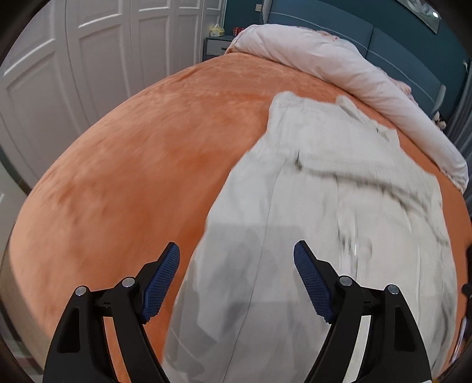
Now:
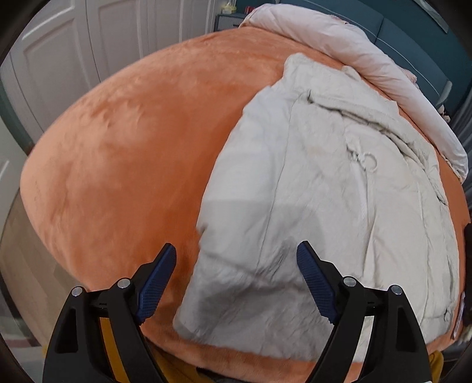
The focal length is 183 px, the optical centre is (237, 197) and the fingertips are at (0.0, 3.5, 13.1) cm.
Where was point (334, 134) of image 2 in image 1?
[325, 218]
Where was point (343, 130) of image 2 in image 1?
[337, 206]
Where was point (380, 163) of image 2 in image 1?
[377, 250]
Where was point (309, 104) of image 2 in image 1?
[297, 173]
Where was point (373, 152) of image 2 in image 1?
[371, 234]
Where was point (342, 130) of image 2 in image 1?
[336, 207]
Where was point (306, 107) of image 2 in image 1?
[293, 179]
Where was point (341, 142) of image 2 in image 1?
[333, 229]
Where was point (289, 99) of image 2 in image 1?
[271, 174]
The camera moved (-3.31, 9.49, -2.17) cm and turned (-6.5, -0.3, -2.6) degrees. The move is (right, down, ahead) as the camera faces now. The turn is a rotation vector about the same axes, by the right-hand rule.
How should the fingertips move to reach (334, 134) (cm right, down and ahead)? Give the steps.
In image 1: (325, 218)
Lens distortion: too large to triangulate
Depth by eye ≈ 21.0 cm
Right of the camera ≈ 13.0 cm
Down from the camera ≈ -8.5 cm
From the fingertips = (right, down, depth) - fingertips = (13.0, -8.5, 21.0) - (0.0, 3.5, 13.1) = (13.0, -12.0, 7.9) cm
Between the fingers? no
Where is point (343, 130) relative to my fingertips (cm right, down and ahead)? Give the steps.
In image 1: (337, 206)
Lens distortion: too large to triangulate
Depth by eye ≈ 22.4 cm
Right of the camera ≈ 15.7 cm
Down from the camera ≈ -10.0 cm
From the fingertips = (right, down, depth) - fingertips = (15.7, -10.0, 22.4) - (0.0, 3.5, 13.1) = (15.7, -13.5, 9.3) cm
Between the fingers? no
